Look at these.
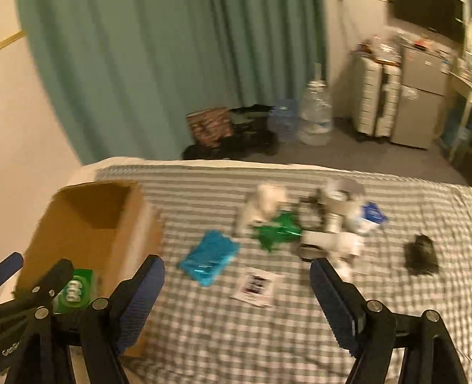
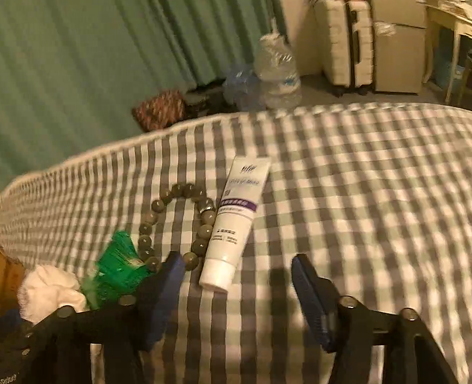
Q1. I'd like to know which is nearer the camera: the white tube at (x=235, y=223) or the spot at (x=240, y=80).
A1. the white tube at (x=235, y=223)

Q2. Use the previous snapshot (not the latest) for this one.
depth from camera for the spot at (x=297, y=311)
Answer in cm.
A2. ~29.3 cm

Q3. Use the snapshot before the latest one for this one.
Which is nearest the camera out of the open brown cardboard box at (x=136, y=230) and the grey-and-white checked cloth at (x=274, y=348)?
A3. the grey-and-white checked cloth

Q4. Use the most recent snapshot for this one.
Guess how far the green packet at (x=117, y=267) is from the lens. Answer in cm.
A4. ~14.1 cm

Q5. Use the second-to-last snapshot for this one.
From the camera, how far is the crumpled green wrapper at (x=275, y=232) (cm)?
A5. ~37.5 cm

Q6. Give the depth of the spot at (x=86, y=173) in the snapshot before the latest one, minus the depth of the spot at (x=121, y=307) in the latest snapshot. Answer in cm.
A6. 53.7 cm

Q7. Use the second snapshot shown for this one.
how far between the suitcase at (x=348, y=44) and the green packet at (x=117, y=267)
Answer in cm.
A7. ~139.0 cm

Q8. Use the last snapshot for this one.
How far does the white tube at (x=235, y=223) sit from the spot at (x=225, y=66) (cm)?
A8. ~179.3 cm

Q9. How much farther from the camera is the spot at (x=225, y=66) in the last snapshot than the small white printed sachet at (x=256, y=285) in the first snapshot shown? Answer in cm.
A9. 127.4 cm

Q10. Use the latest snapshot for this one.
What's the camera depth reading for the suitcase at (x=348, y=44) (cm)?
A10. ~94.5 cm

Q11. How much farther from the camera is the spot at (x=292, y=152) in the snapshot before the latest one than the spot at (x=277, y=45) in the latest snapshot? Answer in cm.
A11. 48.7 cm

